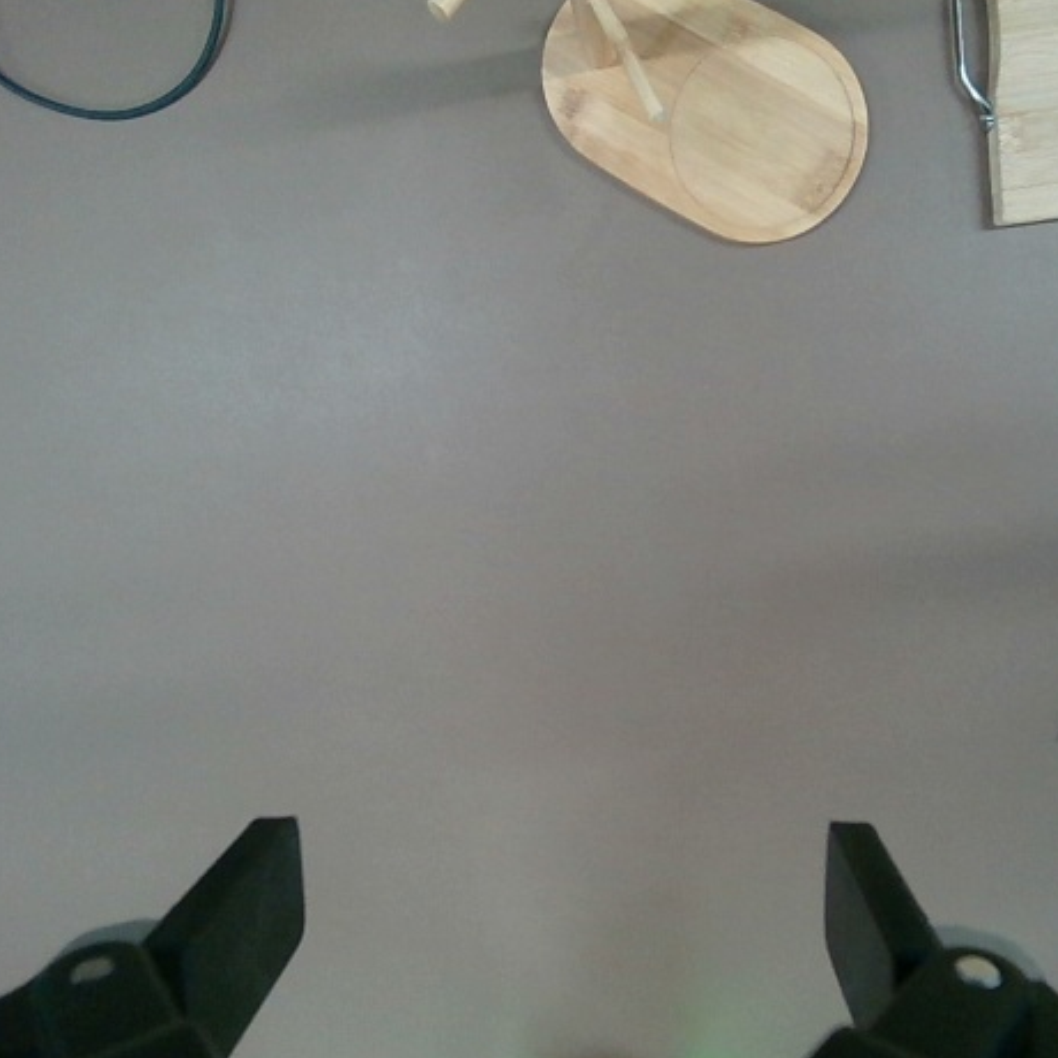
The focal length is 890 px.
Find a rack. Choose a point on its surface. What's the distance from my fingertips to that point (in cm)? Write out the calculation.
Where the fingertips would meet: pixel (563, 873), depth: about 16.4 cm
Rack: pixel (739, 118), depth: about 57.3 cm
Ahead = object depth - fingertip depth = 57.3 - 16.4 = 40.9 cm
Right of the fingertips: about 8.8 cm
Down from the fingertips: about -33.2 cm
Distance = sqrt(ahead^2 + right^2 + down^2) = sqrt(40.9^2 + 8.8^2 + (-33.2)^2) = 53.4 cm
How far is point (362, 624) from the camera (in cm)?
64.9
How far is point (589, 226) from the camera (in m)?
0.597
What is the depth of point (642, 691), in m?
0.652
